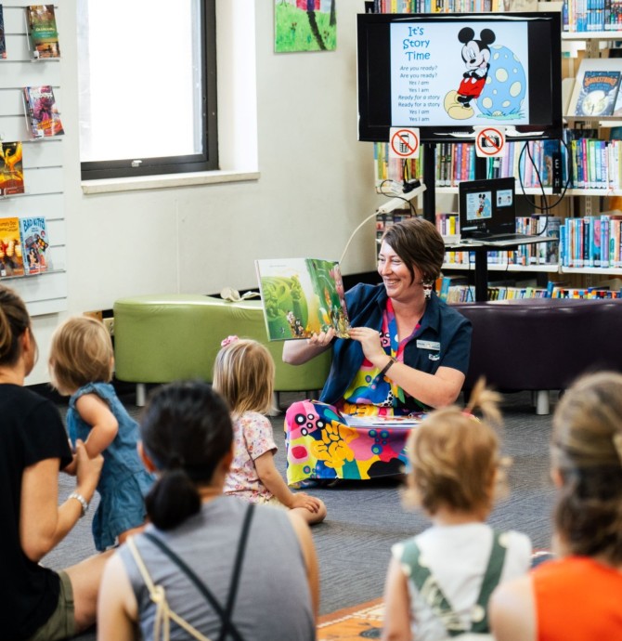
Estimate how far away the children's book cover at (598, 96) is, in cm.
1031.3
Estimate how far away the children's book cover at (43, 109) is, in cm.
879.0
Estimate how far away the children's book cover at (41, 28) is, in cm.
873.6
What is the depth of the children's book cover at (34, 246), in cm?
882.0
